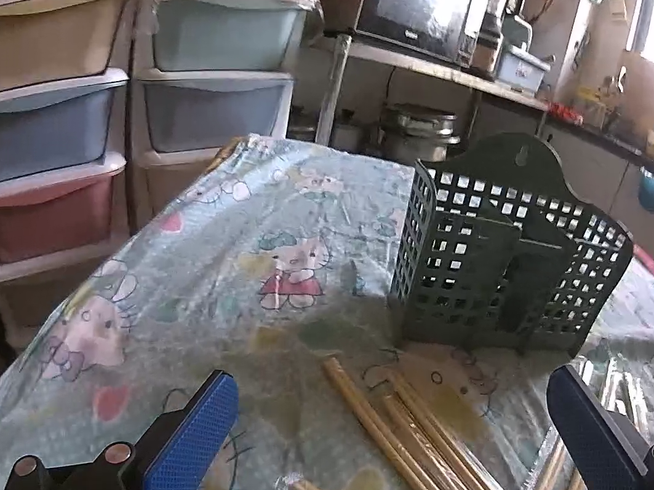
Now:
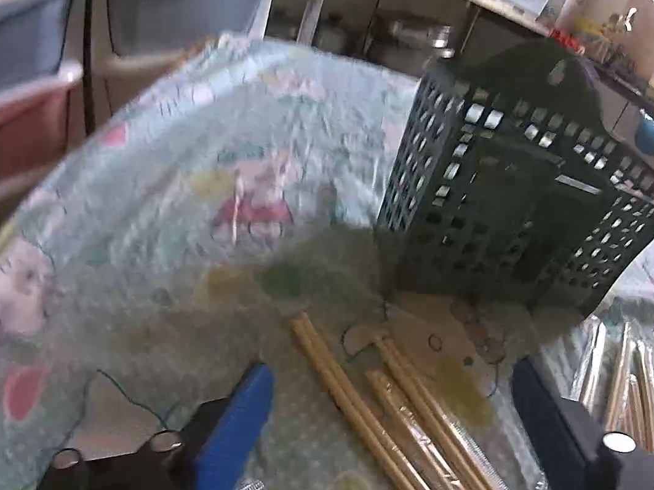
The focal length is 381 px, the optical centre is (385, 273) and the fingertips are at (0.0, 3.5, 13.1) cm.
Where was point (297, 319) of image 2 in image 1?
[328, 361]
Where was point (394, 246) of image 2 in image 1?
[400, 308]
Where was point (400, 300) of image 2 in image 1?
[408, 347]
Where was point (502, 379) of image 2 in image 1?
[495, 404]
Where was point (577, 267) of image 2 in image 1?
[554, 314]
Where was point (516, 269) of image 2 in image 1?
[500, 320]
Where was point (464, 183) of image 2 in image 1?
[450, 253]
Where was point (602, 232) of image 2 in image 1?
[573, 280]
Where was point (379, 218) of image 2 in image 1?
[391, 289]
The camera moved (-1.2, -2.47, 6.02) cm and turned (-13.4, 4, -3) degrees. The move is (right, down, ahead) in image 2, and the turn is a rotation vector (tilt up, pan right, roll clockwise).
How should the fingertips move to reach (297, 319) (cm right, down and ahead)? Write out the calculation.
In image 1: (328, 361)
Lens distortion: small
Corrected for the turn = (328, 361) rotated by (13.4, -4, 3) degrees = (300, 267)
Shift in y = 267 - 319 = -52 px
Pixels from centre = 267 - 273 = -6 px
Depth = (focal length * move down - pixels from centre * move ahead) / shift = (381 * (-2.47) - (-6) * 6.02) / (-52) = (-941.07 - (-36.12)) / (-52) = -904.95 / (-52) = 17.4 cm
Right of the camera = (x - centre x) * depth / focal length = (297 - 385) * 17.4 / 381 = -4.0 cm
Down from the camera = (y - centre y) * depth / focal length = (319 - 273) * 17.4 / 381 = 2.1 cm
Offset = (right, down, depth) - fingertips = (-4.0, 2.1, 17.4) - (0.0, 3.5, 13.1) = (-4.0, -1.4, 4.3) cm
Is that point where the fingertips would close? no
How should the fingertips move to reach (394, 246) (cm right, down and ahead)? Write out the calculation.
In image 1: (400, 308)
Lens distortion: small
Corrected for the turn = (400, 308) rotated by (13.4, -4, 3) degrees = (374, 218)
Shift in y = 218 - 246 = -28 px
Pixels from centre = 218 - 273 = -55 px
Depth = (focal length * move down - pixels from centre * move ahead) / shift = (381 * (-2.47) - (-55) * 6.02) / (-28) = (-941.07 - (-331.1)) / (-28) = -609.97 / (-28) = 21.8 cm
Right of the camera = (x - centre x) * depth / focal length = (394 - 385) * 21.8 / 381 = 0.5 cm
Down from the camera = (y - centre y) * depth / focal length = (246 - 273) * 21.8 / 381 = -1.5 cm
Offset = (right, down, depth) - fingertips = (0.5, -1.5, 21.8) - (0.0, 3.5, 13.1) = (0.5, -5.0, 8.7) cm
Is that point where the fingertips would close? no
